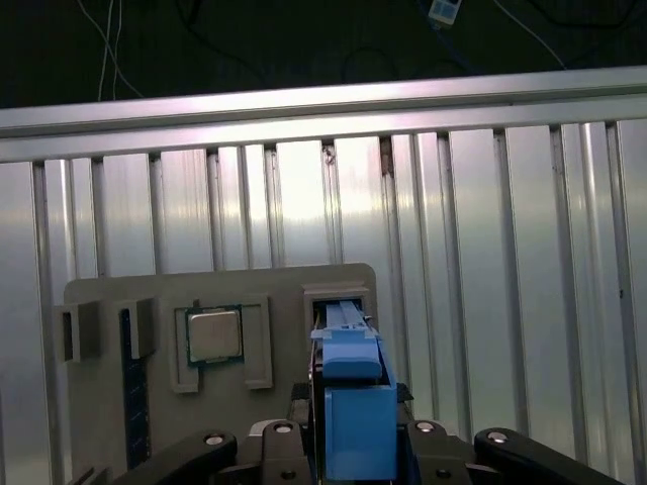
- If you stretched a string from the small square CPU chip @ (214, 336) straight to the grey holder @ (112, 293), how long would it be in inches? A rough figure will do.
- Roughly 3 inches.
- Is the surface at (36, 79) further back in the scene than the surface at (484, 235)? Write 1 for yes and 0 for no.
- 1
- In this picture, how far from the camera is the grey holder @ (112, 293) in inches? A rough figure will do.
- Roughly 10 inches.
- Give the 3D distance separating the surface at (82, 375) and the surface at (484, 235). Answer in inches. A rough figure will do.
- Roughly 11 inches.
